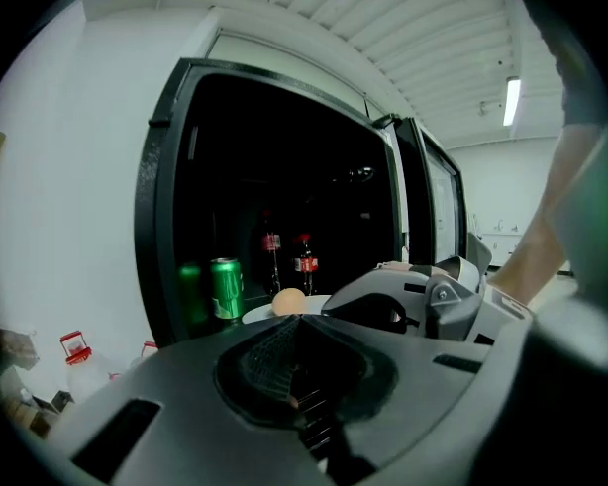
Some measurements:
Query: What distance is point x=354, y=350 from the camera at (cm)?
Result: Approximately 6.1 cm.
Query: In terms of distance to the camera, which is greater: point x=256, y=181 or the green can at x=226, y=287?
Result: Point x=256, y=181, by depth.
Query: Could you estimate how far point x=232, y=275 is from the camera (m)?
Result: Approximately 0.262 m.
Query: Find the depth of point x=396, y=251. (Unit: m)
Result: 0.256 m from the camera.
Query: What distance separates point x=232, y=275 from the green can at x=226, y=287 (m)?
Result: I get 0.025 m.
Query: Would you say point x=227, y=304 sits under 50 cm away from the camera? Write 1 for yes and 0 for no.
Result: 1
